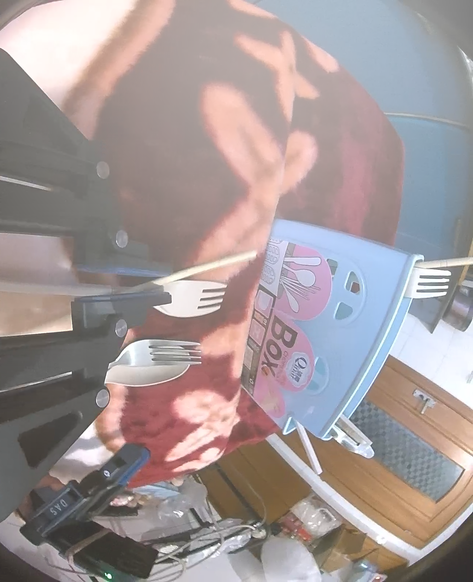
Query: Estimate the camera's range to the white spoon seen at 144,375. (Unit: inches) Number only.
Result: 5.5
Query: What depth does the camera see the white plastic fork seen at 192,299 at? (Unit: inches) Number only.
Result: 5.6
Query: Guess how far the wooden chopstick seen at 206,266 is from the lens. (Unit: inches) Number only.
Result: 5.6
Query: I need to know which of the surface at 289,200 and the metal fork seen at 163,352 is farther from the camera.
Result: surface at 289,200
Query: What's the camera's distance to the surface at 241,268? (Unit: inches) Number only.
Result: 6.4
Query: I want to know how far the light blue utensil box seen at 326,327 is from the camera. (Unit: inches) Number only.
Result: 5.2
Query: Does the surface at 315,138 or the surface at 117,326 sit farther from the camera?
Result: surface at 315,138
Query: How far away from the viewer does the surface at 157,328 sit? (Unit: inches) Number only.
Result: 5.7
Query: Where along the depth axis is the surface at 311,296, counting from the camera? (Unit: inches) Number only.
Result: 5.5
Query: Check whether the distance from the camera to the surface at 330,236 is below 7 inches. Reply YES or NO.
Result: YES.
